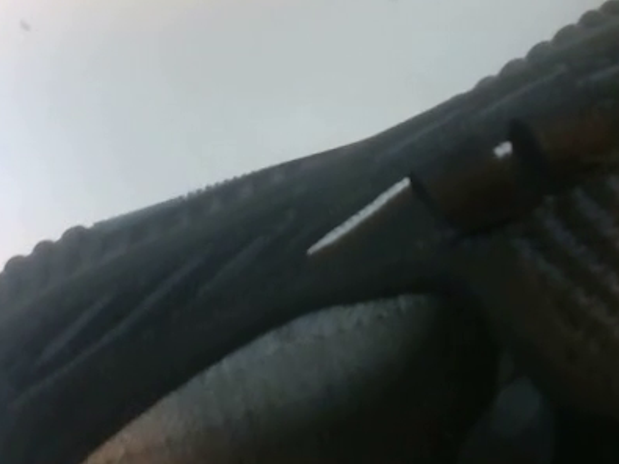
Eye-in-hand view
The spot at column 86, row 195: less than 0.19 meters from camera? Yes or no? No
Straight-line distance, the spot at column 72, row 99 to the spot at column 339, row 18? The spot at column 339, row 18 lies at a distance from the spot at column 72, row 99 of about 0.123 meters.
What distance separates the spot at column 398, row 24 from the camera? Relative to the camera, the spot at column 398, row 24 sits at a depth of 0.397 meters.
How far from the camera would you say the spot at column 339, row 18 is? The z-distance from the camera to the spot at column 339, row 18 is 0.402 meters.
is the spot at column 524, row 39 further away than 0.18 meters from cam
Yes or no? Yes
Looking at this photo, what's the depth of the spot at column 300, row 146? The distance from the camera to the spot at column 300, row 146 comes out to 0.398 meters.
What distance separates the spot at column 72, row 99 from the camera? The spot at column 72, row 99 lies at roughly 0.417 meters from the camera.
Compute the depth of the spot at column 55, row 196 in camera coordinates. Along the camera's viewing axis, the spot at column 55, row 196 is 0.416 meters out.
